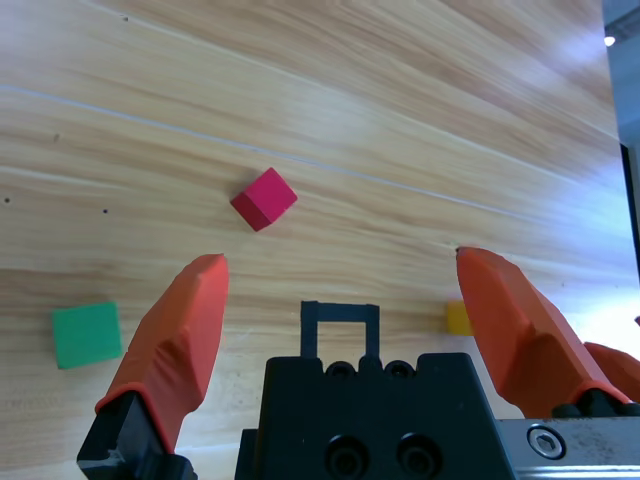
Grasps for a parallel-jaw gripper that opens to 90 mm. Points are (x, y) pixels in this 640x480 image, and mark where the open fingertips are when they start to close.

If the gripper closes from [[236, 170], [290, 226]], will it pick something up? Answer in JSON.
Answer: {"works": true}

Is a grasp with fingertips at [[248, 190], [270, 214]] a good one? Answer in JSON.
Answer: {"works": false, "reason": "too_narrow"}

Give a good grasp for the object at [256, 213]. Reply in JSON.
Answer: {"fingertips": [[239, 178], [279, 225]]}

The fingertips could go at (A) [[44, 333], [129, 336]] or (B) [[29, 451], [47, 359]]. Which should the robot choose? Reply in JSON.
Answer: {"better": "A", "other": "finger_hits_object"}

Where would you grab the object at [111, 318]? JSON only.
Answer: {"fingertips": [[39, 342], [132, 325]]}

